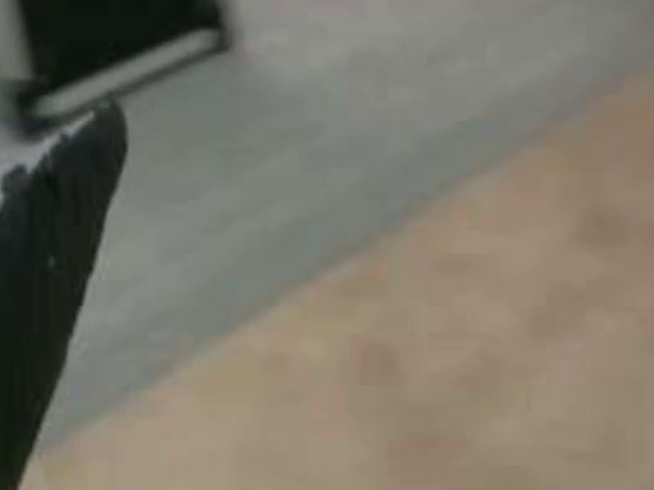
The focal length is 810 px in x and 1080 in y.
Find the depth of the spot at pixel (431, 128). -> 52.2 in
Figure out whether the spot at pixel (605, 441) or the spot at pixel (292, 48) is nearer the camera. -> The spot at pixel (605, 441)
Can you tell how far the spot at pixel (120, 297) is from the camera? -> 44.1 in
